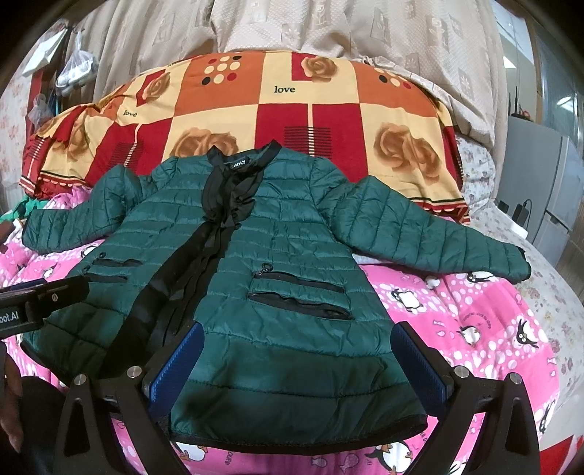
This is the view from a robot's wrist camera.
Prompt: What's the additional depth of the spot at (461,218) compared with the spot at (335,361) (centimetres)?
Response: 26.9

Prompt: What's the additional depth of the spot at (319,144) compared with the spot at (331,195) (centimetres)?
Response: 6.5

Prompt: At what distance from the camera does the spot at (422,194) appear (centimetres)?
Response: 45.2

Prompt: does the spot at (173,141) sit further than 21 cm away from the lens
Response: Yep

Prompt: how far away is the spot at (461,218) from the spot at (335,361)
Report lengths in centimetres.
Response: 50.3

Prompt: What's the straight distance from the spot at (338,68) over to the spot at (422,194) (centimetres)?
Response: 43.0

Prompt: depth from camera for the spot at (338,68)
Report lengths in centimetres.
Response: 46.5

